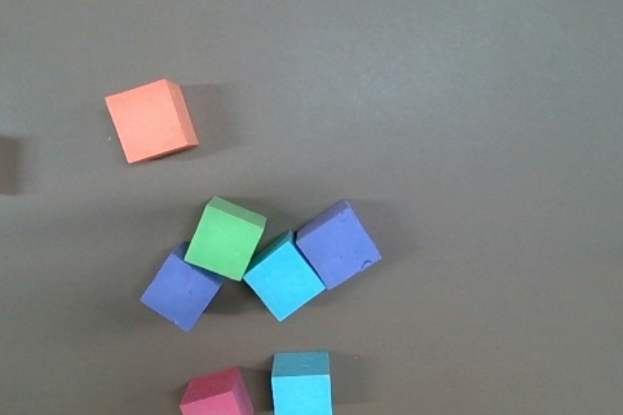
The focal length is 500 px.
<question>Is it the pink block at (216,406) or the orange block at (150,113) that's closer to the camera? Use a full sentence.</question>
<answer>Of the pink block at (216,406) and the orange block at (150,113), nearest the camera position is the orange block.</answer>
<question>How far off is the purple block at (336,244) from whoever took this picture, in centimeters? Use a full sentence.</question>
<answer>The camera is separated from the purple block at (336,244) by 48.4 cm.</answer>
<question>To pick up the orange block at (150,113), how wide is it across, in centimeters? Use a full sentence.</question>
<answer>The real width of the orange block at (150,113) is roughly 6.7 cm.</answer>
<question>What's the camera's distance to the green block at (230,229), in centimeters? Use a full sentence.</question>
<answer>Measured from the camera, the green block at (230,229) is 48.1 cm away.</answer>
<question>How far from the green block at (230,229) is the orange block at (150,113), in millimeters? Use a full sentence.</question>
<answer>The straight-line distance between the orange block at (150,113) and the green block at (230,229) is 128 mm.</answer>
